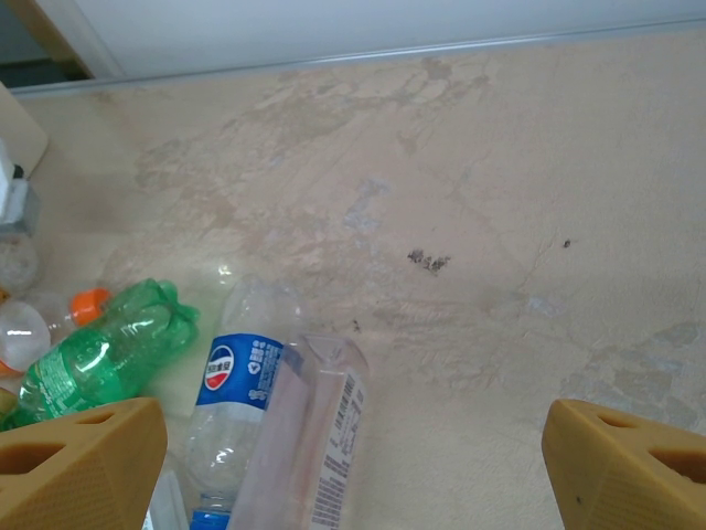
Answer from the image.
If the left and right halves of the photo were swapped, would the blue-labelled bottle near (226, 387) end up in the right half?
Yes.
Which side of the blue-labelled bottle near (226, 387) is the midpoint between the green bottle near (99, 348) and the blue-labelled bottle near (226, 387), right or left?
Left.
